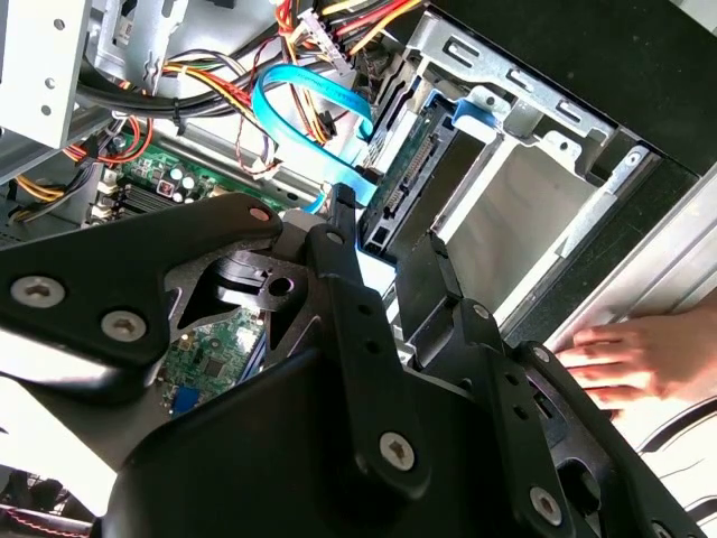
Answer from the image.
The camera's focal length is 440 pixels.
Estimate depth: pixel (409,289). Answer in centimeters. Format: JSON -> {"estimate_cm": 14.8}
Estimate depth: pixel (154,220). Answer in centimeters. Format: JSON -> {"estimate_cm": 9.0}
Estimate depth: pixel (357,135). Answer in centimeters. Format: JSON -> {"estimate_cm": 23.6}
Estimate depth: pixel (584,435). Answer in centimeters. Format: JSON -> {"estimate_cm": 10.2}
Estimate depth: pixel (604,271). Answer in centimeters. Format: JSON -> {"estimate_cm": 18.4}
Estimate depth: pixel (431,52). Answer in centimeters. Format: JSON -> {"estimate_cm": 14.4}
